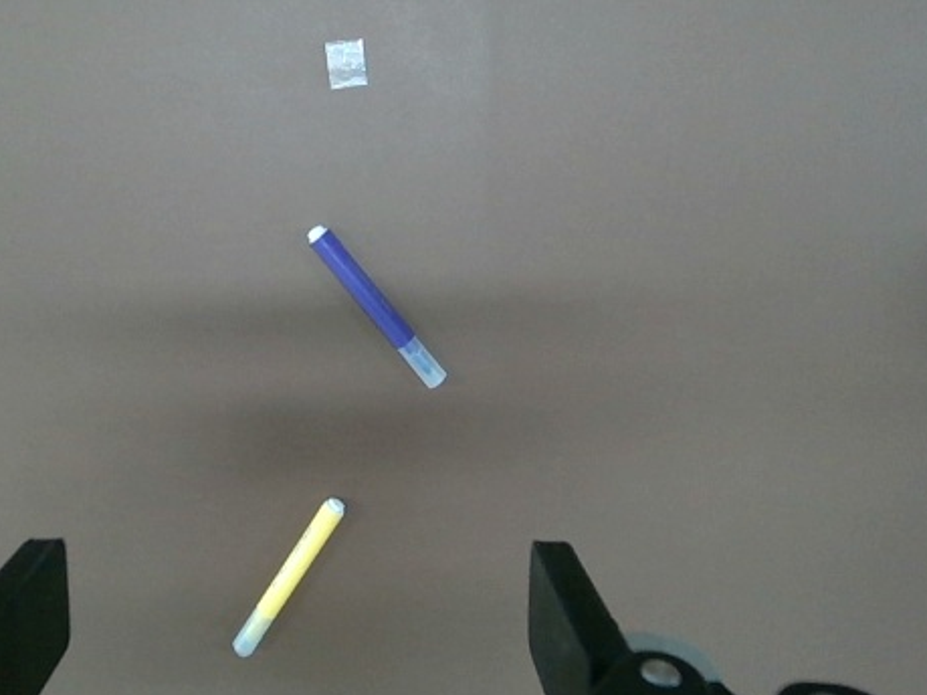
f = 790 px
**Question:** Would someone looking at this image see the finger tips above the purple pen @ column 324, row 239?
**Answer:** No.

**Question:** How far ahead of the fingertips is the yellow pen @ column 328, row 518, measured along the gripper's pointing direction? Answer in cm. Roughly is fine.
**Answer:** About 36 cm.

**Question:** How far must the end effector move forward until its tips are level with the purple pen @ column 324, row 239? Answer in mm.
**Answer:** About 353 mm.

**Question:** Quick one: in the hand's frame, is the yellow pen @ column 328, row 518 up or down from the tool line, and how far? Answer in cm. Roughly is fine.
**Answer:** Down by 14 cm.

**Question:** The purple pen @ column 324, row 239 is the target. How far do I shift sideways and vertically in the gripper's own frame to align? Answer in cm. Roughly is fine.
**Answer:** Left by 1 cm / up by 5 cm.

